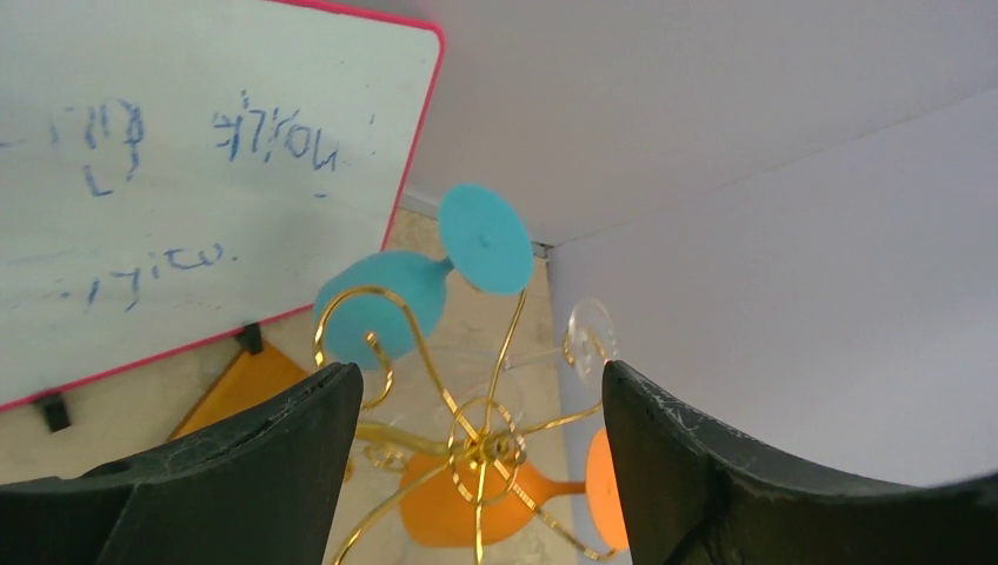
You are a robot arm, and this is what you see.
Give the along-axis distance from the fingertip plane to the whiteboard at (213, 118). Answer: 22.7 cm
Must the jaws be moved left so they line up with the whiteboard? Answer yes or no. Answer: Yes
